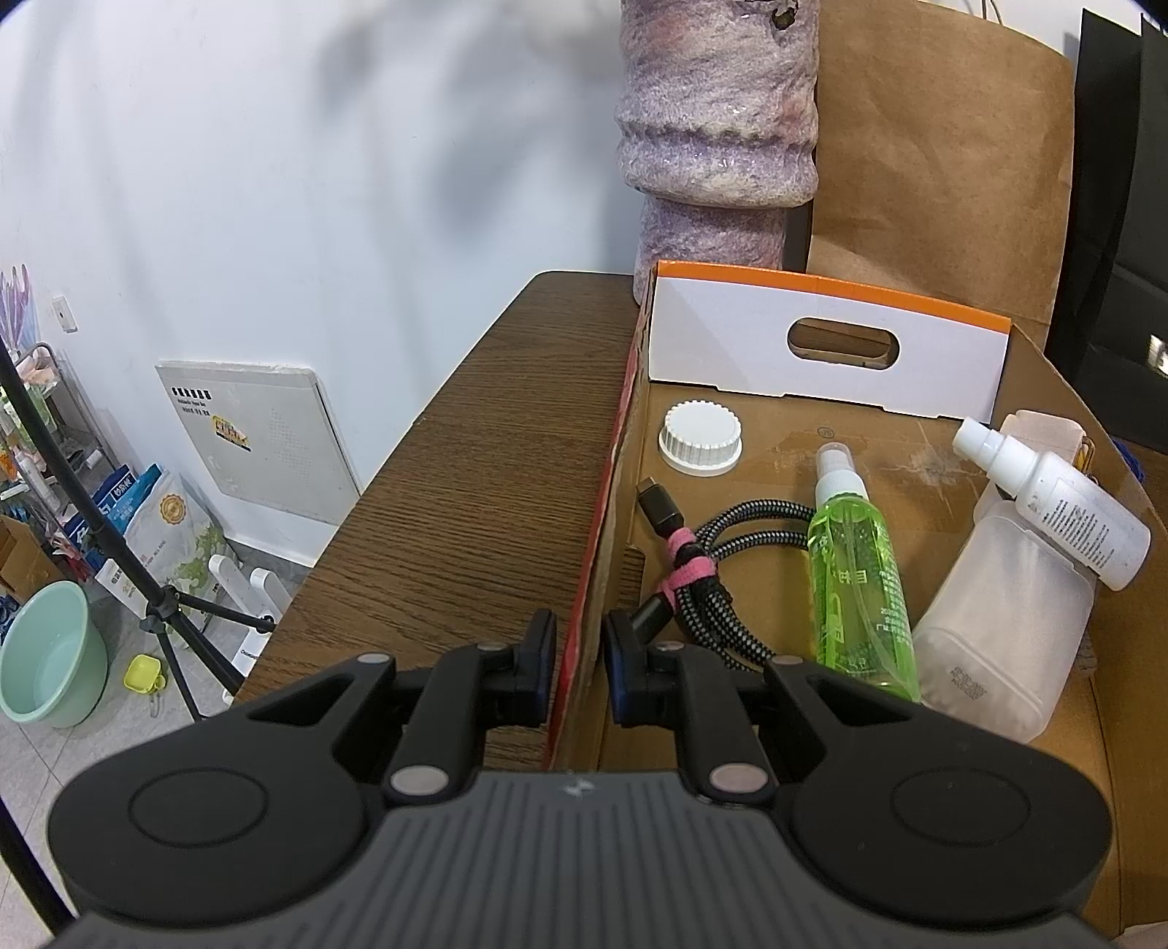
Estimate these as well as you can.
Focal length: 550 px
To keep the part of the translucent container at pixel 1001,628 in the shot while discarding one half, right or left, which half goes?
Left

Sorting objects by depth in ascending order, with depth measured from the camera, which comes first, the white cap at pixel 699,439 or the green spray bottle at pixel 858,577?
The green spray bottle

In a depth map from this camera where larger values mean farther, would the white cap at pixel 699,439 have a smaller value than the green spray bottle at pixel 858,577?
No

